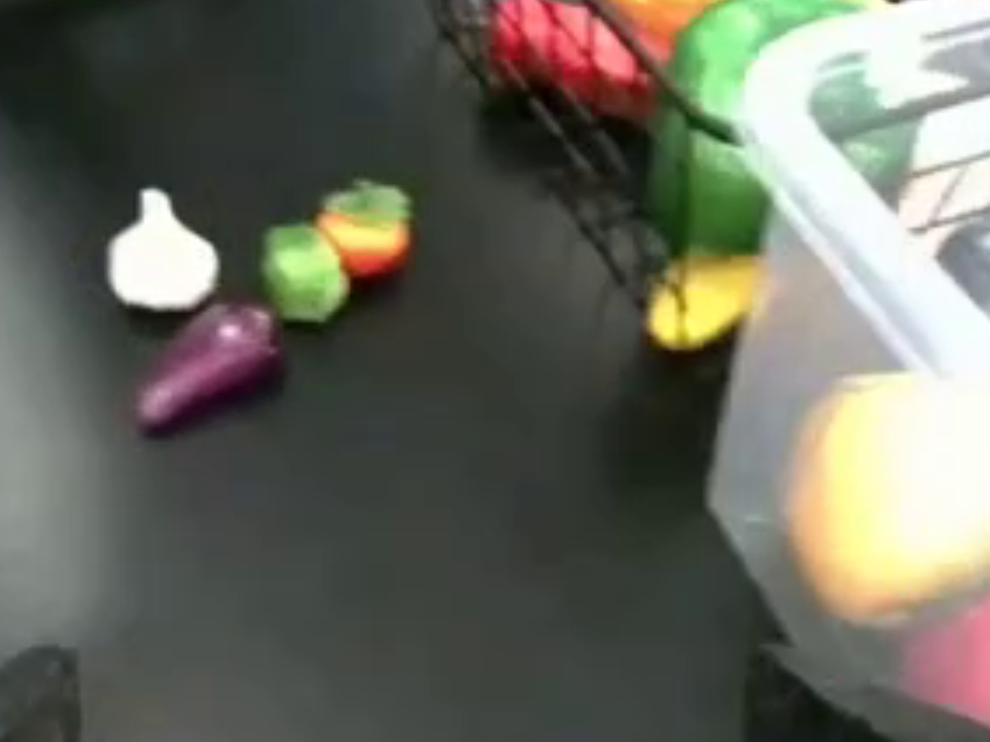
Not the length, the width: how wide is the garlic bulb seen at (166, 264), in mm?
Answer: Just about 37 millimeters.
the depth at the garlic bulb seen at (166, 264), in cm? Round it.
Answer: Its depth is about 41 centimeters.
